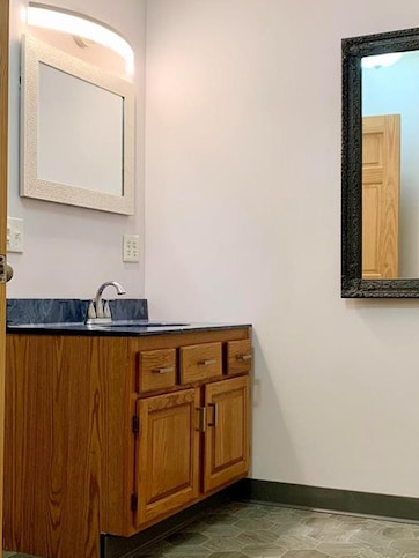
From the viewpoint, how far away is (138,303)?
3516mm

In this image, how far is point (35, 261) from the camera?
9.56 ft

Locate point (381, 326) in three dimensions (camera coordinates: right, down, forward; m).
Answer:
(0.71, 0.19, 3.07)

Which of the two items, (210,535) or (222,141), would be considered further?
(222,141)

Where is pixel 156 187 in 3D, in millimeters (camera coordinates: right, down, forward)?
(-248, -432, 3590)

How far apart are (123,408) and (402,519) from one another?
1.31 m

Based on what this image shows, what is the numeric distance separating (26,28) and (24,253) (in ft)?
2.79

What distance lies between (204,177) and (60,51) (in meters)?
0.84

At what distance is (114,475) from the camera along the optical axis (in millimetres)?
2466

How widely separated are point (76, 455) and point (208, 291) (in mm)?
1152

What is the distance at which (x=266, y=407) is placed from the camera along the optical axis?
329 cm

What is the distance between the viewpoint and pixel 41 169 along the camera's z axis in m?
2.94

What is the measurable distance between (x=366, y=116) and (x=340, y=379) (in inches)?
43.5

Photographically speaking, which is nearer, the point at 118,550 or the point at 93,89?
the point at 118,550

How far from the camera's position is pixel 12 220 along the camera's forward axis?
110 inches

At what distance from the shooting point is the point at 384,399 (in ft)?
10.0

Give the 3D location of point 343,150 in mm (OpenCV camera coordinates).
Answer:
(559, -537, 3141)

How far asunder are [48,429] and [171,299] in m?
1.11

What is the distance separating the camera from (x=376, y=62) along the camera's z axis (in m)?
3.11

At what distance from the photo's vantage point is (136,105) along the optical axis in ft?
11.6
